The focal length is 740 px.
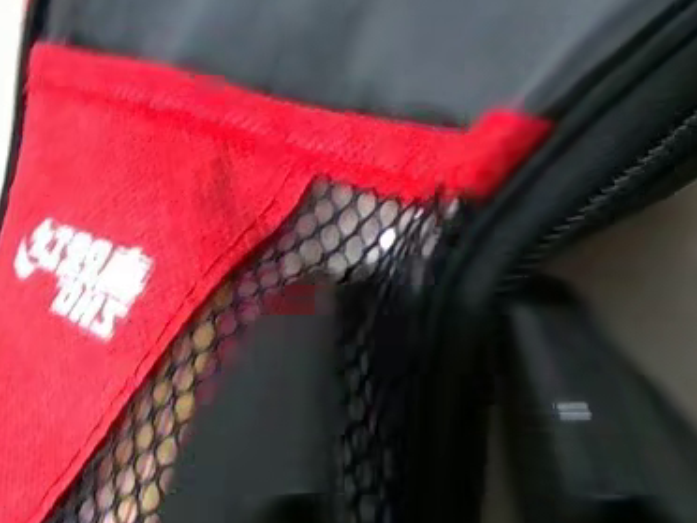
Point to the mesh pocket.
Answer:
(169, 413)

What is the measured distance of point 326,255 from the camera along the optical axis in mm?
101

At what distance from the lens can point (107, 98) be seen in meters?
0.14

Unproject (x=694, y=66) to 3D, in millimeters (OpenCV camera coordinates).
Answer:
(37, -21, 79)

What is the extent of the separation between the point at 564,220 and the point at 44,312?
0.09m

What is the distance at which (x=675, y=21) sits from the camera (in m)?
0.08

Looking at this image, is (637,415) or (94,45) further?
(94,45)

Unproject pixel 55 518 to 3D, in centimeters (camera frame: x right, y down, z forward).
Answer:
(-4.6, 4.0, 11.7)

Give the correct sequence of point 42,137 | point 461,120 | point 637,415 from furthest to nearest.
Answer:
point 42,137 → point 461,120 → point 637,415

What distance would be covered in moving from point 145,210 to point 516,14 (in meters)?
0.07

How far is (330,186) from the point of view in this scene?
104mm

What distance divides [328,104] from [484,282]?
42 millimetres

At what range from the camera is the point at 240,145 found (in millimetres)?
115

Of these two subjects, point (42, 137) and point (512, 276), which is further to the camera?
point (42, 137)

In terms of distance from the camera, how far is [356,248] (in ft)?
0.32

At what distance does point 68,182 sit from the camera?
0.14 m

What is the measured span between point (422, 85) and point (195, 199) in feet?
0.13

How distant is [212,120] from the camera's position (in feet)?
0.39
